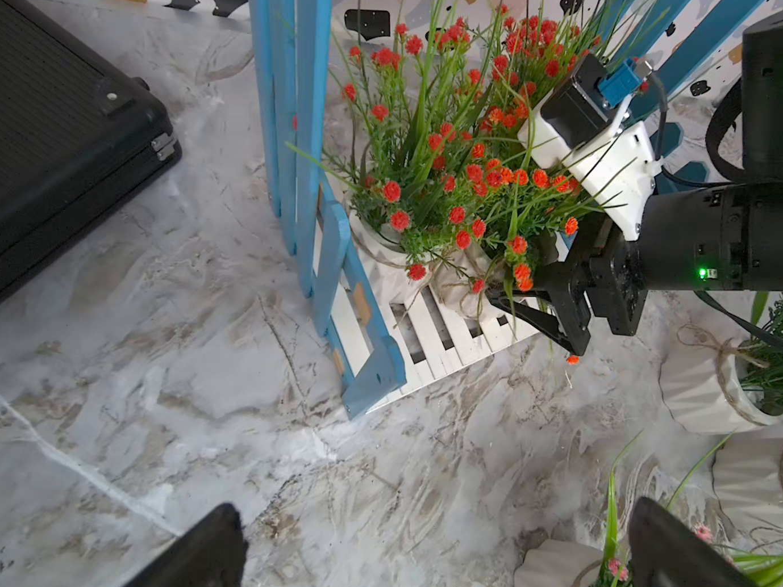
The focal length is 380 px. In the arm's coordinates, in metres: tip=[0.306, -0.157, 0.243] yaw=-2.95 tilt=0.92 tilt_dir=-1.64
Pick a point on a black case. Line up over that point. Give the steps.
Black case: at (31, 137)
Going straight down, the gripper lands at: (339, 493)
Offset right in the picture: about -0.226 m
Offset up in the picture: about 0.202 m
Picture right, in the arm's axes = (cos(yaw), sin(yaw)) = (cos(-2.95), sin(-2.95)) = (-0.982, -0.190)
Picture up, in the arm's axes = (-sin(yaw), cos(yaw)) = (0.190, -0.982)
Move = offset right * picture right + offset up * picture up = -0.226 * (-0.982, -0.190) + 0.202 * (0.190, -0.982) = (0.260, -0.155) m
Target = tip + move = (0.306, -0.157) + (0.260, -0.155) = (0.566, -0.312) m
Length of the move = sqrt(0.260^2 + (-0.155)^2) = 0.303 m
Lined up before the move (within 0.02 m)? 0.303 >= 0.02, so no
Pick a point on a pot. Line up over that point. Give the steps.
Pot: at (758, 466)
Going straight down, the gripper lands at: (339, 493)
Offset right in the picture: about 0.394 m
Offset up in the picture: about 0.020 m
Picture right, in the arm's axes = (cos(yaw), sin(yaw)) = (cos(-2.95), sin(-2.95)) = (-0.982, -0.190)
Picture up, in the arm's axes = (-sin(yaw), cos(yaw)) = (0.190, -0.982)
Move = offset right * picture right + offset up * picture up = 0.394 * (-0.982, -0.190) + 0.020 * (0.190, -0.982) = (-0.383, -0.095) m
Target = tip + move = (0.306, -0.157) + (-0.383, -0.095) = (-0.077, -0.252) m
Length of the move = sqrt((-0.383)^2 + (-0.095)^2) = 0.395 m
Lined up before the move (within 0.02 m)? 0.395 >= 0.02, so no
